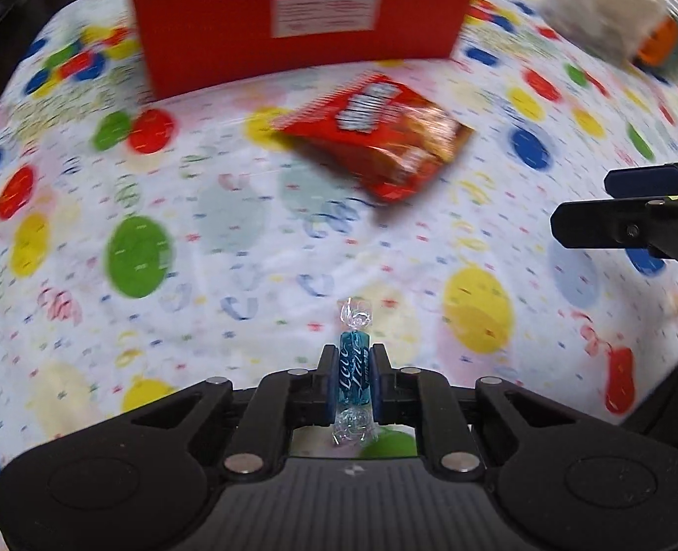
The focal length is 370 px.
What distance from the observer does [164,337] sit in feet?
0.58

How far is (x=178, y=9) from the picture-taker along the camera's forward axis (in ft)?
0.60

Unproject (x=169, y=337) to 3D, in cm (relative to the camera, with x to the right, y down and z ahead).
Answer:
(-8.9, 3.3, 17.8)

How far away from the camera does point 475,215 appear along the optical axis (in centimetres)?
23.0

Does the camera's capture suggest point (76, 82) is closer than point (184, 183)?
No

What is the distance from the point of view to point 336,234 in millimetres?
213

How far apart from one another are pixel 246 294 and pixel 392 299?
3.09 inches

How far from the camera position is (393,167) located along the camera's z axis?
0.665 ft

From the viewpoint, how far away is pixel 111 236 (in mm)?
198

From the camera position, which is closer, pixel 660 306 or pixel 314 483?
pixel 314 483

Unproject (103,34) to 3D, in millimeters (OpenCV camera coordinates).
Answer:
(-283, -280, 300)

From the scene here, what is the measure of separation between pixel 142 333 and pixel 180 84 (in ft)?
0.64

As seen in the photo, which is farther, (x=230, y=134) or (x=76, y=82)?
(x=76, y=82)

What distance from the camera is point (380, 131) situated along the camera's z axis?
20.9 cm

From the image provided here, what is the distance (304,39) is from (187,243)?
0.18m

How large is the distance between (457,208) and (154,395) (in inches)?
8.32

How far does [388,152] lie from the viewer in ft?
0.66
